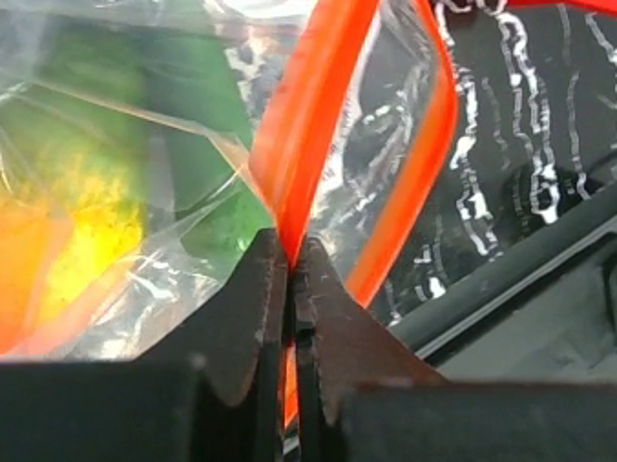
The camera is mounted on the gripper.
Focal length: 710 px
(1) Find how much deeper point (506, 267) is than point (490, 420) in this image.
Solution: ~426 mm
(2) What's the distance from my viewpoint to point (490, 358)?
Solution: ~461 mm
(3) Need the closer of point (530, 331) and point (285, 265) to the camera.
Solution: point (285, 265)
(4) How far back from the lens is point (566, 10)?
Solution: ~444 mm
